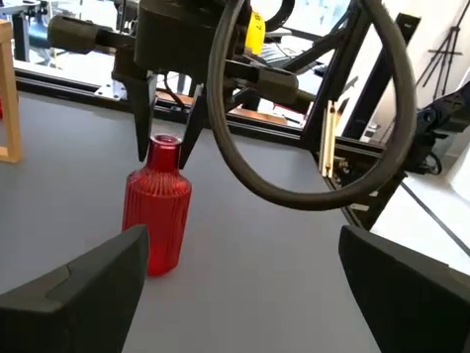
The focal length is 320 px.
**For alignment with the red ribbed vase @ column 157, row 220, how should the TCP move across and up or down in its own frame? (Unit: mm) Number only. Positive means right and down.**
-59, 70

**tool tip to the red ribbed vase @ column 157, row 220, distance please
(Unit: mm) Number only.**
177

